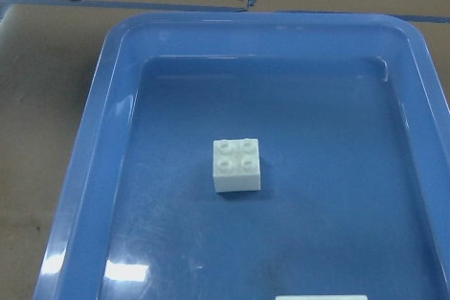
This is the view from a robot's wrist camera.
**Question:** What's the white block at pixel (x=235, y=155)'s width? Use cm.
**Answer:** 3.1

